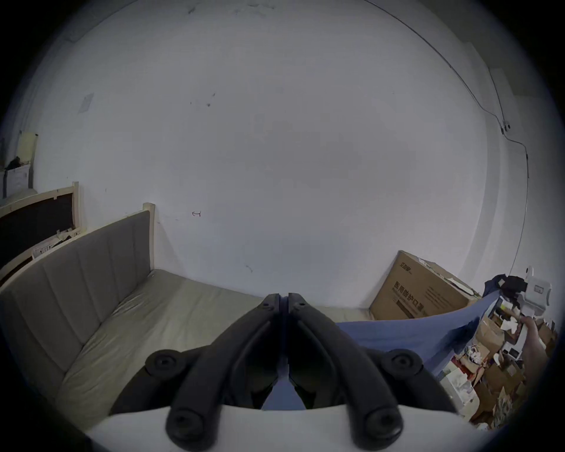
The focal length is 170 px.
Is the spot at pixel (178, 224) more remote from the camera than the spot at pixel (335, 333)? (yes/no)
Yes

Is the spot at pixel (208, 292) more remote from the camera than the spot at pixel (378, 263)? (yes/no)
No

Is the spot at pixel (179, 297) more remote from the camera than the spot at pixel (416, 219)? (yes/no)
No

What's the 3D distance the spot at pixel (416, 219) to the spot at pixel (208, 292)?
Approximately 1.378 m

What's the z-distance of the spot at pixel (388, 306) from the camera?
Approximately 0.908 m

